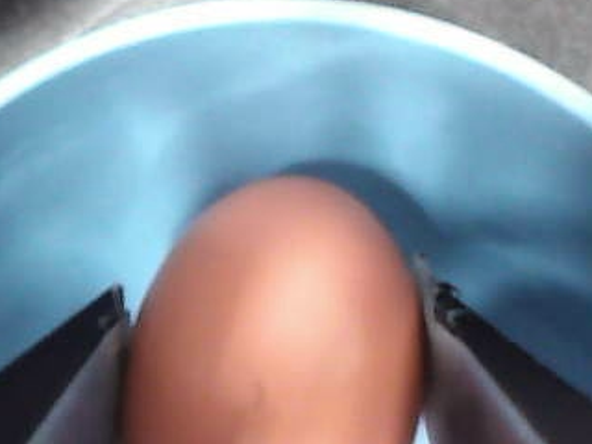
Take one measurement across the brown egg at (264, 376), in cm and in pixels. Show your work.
True size ≈ 4.3 cm
Edge pixels: (122, 415), (422, 334)
Apparent size = √((422 - 122)² + (415 - 334)²) = 311 px
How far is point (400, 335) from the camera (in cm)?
11.2
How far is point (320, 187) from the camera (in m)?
0.124
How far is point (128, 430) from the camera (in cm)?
11.3
